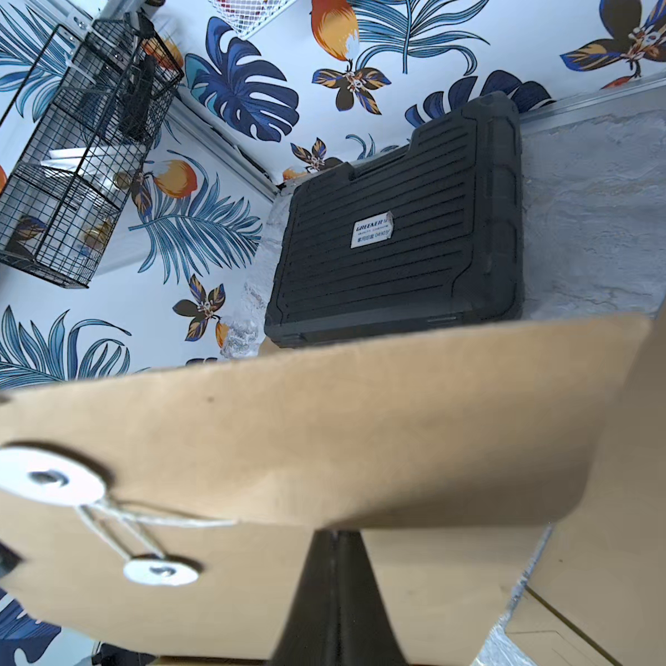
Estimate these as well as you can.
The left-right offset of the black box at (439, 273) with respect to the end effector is 107 mm right.
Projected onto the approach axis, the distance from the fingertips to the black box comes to 333 mm.
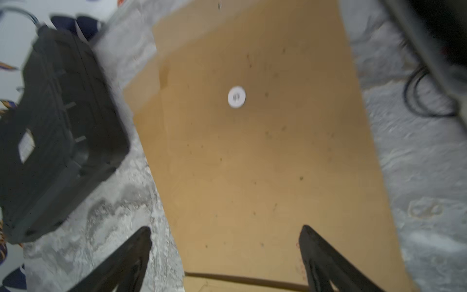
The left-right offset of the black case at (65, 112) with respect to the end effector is 257 mm left.
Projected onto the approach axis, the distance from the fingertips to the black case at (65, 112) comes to 187 mm.
